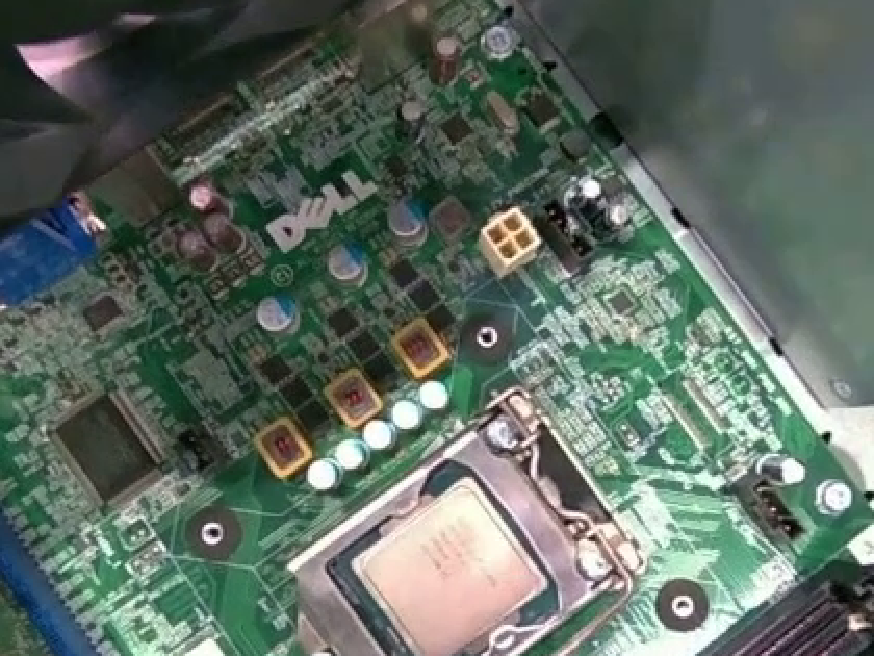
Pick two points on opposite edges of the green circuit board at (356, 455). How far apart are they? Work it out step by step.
Real size ~ 16.0 cm
Endpoints: (94, 638), (674, 236)
Apparent size = sqrt((674 - 94)**2 + (638 - 236)**2) = 706 px
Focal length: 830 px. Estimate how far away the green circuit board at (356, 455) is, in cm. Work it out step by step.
Distance = focal length * real size / apparent size = 830 * 16.0 / 706 = 18.8 cm
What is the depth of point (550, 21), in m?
0.200
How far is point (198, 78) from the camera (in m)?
0.138
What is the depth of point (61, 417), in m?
0.183
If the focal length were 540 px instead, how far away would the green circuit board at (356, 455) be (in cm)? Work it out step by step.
Distance = focal length * real size / apparent size = 540 * 16.0 / 706 = 12.2 cm
